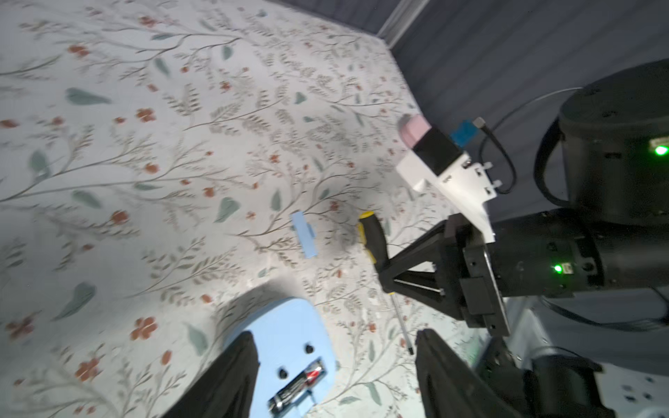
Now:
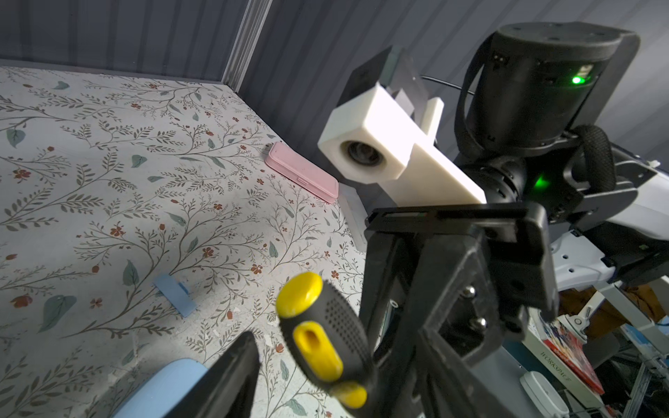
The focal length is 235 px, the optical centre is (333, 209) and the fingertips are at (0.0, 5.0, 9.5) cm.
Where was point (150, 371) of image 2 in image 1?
[274, 292]
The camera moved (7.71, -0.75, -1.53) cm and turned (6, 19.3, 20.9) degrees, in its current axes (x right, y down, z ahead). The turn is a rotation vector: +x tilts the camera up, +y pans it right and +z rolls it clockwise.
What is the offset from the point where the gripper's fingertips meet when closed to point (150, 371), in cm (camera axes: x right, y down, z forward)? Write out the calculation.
Match in image 1: (274, 292)
Lens distortion: small
With the camera's turn undone = (274, 292) rotated by (-6, -19.3, -20.9) degrees = (222, 369)
Parallax in x = 222 - 150 = 72 px
Pixels from centre = 222 - 333 = -111 px
Depth = (focal length * move right - pixels from centre * move ahead) / parallax = (235 * 7.71 - (-111) * (-1.53)) / 72 = (1811.85 - 169.83) / 72 = 1642.02 / 72 = 22.8 cm
Right of the camera: about -17.9 cm
Down from the camera: about 14.8 cm
From the fingertips = (right, down, depth) - fingertips = (-17.9, 14.8, 22.8) - (0.0, 5.0, 9.5) = (-17.9, 9.8, 13.3) cm
Between the fingers? no
